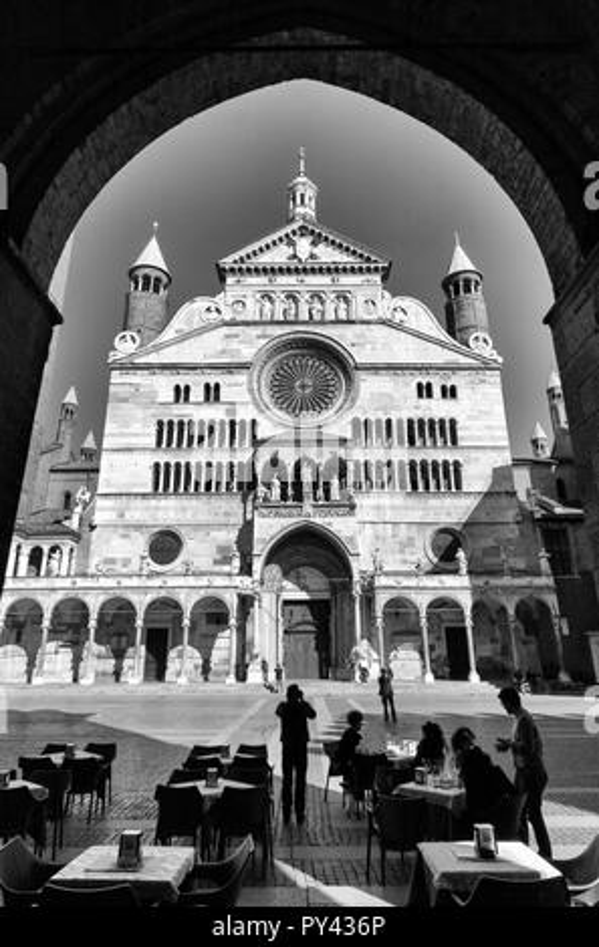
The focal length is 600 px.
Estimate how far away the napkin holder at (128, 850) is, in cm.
355.3
